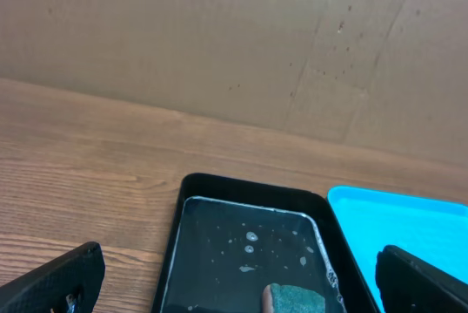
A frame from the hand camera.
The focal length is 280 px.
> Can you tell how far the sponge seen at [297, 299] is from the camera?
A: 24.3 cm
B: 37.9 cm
A
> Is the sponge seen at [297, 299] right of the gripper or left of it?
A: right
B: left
A
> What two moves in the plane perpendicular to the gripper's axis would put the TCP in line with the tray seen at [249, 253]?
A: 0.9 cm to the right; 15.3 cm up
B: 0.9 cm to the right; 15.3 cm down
B
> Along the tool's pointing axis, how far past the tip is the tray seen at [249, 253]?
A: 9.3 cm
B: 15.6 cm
B
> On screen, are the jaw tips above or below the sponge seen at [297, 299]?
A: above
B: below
A
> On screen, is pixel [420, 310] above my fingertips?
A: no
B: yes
A
